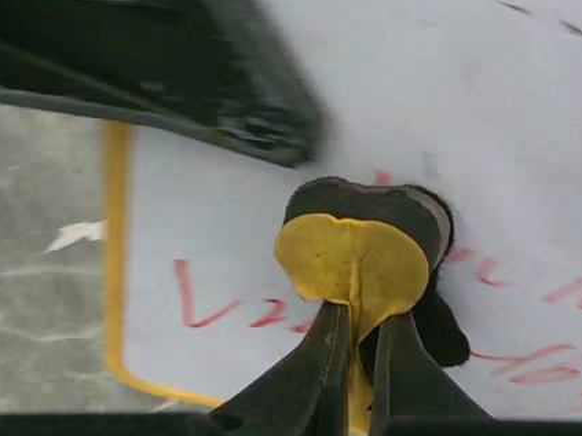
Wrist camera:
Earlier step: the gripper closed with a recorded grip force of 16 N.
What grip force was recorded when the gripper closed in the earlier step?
The recorded grip force was 16 N.
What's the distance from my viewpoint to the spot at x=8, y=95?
4 in.
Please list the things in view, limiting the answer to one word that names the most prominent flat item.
Whiteboard
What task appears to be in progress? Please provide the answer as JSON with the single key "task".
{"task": "wiping red writing off a whiteboard"}
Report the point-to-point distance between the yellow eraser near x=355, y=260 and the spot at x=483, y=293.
2 in.
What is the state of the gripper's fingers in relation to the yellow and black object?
Closed around it
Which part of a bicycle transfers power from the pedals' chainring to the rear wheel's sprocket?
The chain
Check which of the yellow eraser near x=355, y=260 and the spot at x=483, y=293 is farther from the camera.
The spot at x=483, y=293.
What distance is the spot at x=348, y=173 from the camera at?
5 in.
